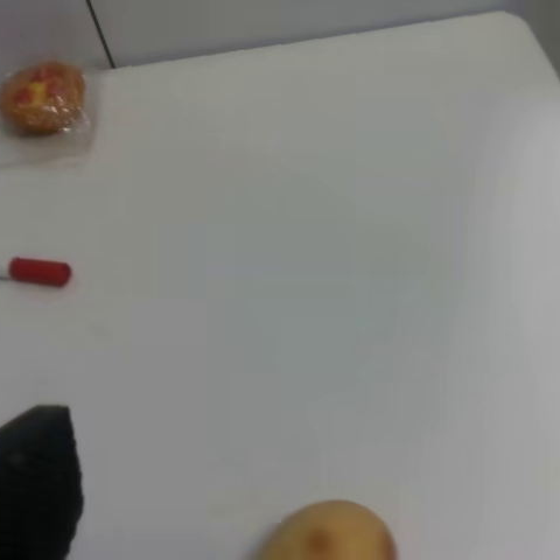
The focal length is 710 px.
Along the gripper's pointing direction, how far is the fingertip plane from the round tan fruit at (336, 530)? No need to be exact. 0.17 metres.
